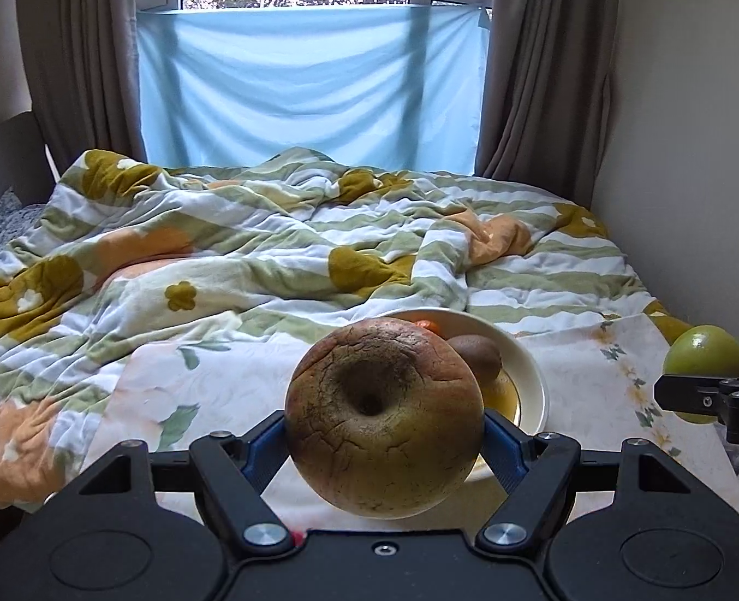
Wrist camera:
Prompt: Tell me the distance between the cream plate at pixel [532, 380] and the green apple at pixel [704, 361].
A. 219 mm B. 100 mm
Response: A

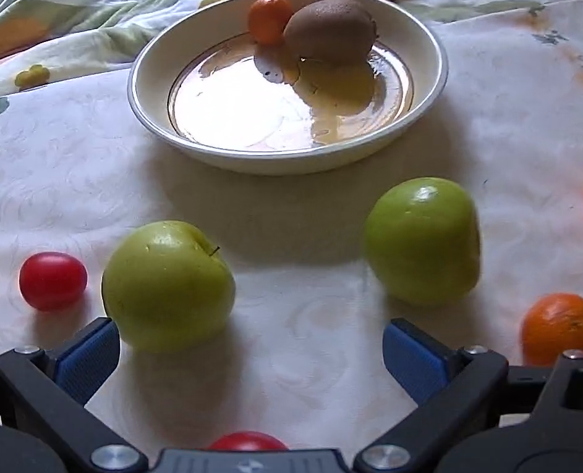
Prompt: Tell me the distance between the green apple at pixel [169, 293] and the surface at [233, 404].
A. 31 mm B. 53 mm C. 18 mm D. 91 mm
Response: B

